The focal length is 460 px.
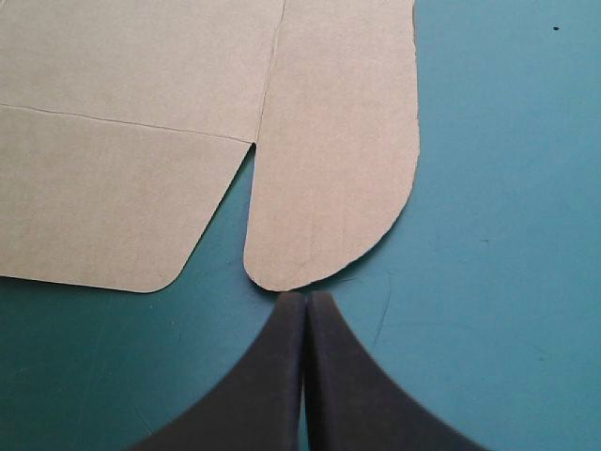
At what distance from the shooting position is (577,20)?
0.34 m

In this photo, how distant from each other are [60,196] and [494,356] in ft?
0.81

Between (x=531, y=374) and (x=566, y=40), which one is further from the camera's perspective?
(x=566, y=40)

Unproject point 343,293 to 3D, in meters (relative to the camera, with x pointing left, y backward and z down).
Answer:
(-0.023, -0.243, 0.047)

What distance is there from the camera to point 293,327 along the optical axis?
0.319 ft

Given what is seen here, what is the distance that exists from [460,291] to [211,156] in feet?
0.53

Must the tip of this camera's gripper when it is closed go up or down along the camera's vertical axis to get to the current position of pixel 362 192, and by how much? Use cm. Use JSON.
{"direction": "up", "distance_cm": 3.9}

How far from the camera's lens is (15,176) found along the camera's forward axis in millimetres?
270

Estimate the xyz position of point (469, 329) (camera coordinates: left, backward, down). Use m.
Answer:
(-0.086, -0.236, 0.063)

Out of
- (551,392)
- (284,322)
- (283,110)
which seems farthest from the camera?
(283,110)

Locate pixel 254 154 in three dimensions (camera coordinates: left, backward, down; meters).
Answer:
(0.028, -0.281, -0.030)

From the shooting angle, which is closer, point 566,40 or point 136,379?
point 136,379

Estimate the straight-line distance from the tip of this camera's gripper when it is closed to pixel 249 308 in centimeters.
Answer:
12.2

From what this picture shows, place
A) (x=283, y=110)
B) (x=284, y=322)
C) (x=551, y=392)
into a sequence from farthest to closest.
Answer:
1. (x=283, y=110)
2. (x=551, y=392)
3. (x=284, y=322)

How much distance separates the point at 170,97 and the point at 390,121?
14.1 cm

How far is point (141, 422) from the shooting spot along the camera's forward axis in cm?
21.5

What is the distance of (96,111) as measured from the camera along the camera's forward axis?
294 mm

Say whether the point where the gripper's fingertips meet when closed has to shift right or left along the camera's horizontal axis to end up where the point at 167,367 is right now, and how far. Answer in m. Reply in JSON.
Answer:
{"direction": "left", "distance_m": 0.065}

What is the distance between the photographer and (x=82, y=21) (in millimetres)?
330

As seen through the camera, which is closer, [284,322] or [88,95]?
[284,322]

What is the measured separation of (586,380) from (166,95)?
0.28 metres

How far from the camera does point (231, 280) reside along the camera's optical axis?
24.6cm

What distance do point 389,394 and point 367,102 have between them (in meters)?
0.25

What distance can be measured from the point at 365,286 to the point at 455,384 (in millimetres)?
62

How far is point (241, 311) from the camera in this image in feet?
0.78

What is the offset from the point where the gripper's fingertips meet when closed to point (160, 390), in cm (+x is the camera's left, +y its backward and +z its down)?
(6.7, -9.9, 5.6)

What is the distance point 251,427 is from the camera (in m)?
0.06
